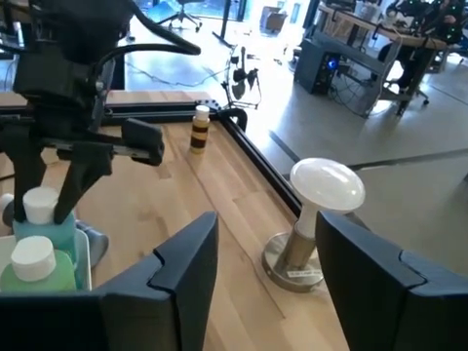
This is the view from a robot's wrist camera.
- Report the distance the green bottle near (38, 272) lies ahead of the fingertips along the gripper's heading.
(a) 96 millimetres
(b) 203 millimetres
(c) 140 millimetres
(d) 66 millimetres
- (a)
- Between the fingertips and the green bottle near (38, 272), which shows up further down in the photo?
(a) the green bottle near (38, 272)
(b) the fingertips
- (a)
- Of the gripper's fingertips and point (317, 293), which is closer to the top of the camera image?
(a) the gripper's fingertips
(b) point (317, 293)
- (a)
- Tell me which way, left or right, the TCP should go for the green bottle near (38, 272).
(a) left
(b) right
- (a)
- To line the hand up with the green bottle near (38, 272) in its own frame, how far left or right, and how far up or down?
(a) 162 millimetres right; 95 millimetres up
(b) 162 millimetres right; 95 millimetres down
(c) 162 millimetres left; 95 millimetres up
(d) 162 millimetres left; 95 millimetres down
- (d)
